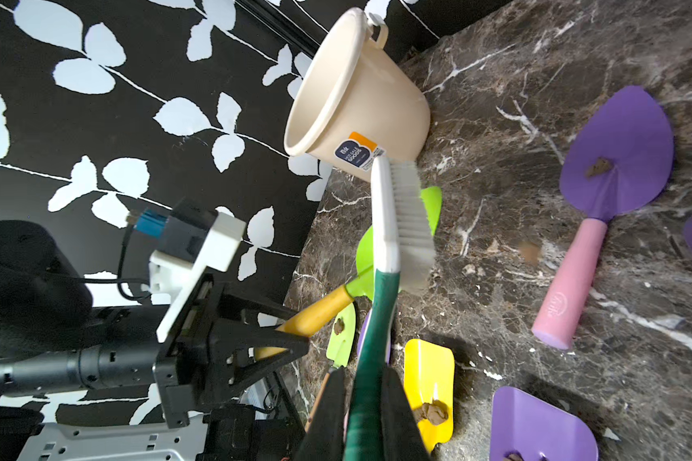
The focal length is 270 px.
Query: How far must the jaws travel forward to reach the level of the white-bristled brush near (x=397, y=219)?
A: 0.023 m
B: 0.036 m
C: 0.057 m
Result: C
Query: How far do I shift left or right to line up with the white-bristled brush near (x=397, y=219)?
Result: Right 0.017 m.
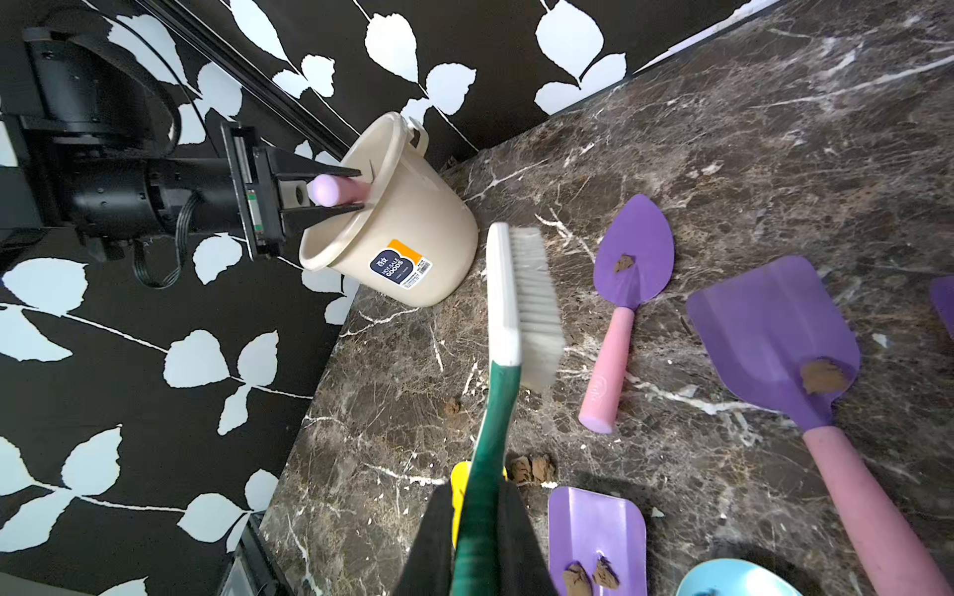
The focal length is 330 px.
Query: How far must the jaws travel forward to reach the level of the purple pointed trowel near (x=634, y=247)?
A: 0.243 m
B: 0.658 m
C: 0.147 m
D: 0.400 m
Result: A
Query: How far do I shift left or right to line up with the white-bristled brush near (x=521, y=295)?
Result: Right 0.019 m.
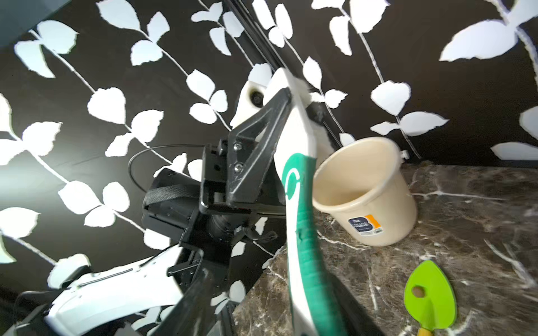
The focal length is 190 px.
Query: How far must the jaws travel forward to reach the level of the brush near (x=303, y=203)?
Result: 0.007 m.
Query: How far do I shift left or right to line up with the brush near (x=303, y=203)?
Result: Right 0.016 m.
